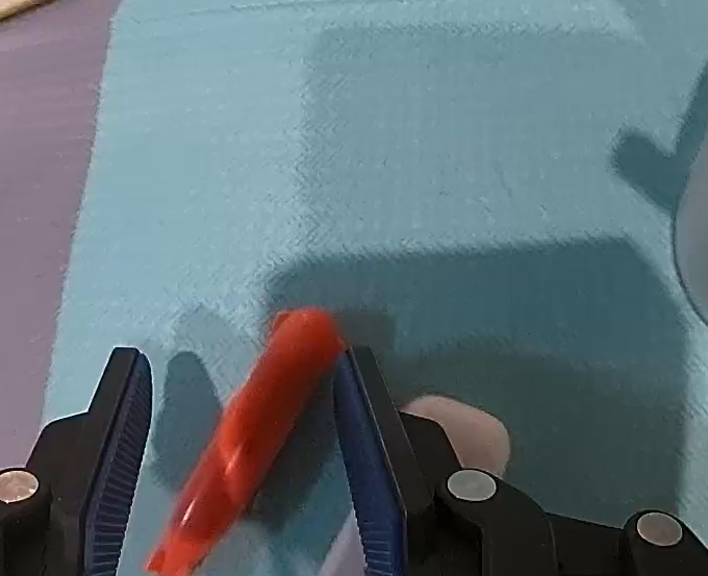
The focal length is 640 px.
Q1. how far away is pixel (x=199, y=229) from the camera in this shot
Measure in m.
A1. The camera is 0.152m from pixel (x=199, y=229).

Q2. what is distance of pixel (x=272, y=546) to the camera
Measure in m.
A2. Its depth is about 0.132m.

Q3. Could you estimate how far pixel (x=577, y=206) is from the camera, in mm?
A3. Somewhere near 140mm.

